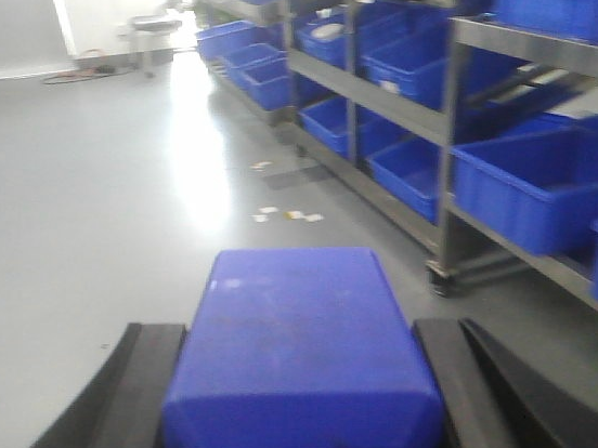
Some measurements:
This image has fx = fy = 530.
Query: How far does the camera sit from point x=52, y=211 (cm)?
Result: 245.1 cm.
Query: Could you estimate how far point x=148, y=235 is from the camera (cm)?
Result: 220.0 cm.
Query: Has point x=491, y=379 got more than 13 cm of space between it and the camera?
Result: No.
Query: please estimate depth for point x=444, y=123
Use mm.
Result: 1492 mm.
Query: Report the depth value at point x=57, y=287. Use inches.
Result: 75.2 in.
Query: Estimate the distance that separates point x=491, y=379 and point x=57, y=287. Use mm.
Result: 2028 mm.
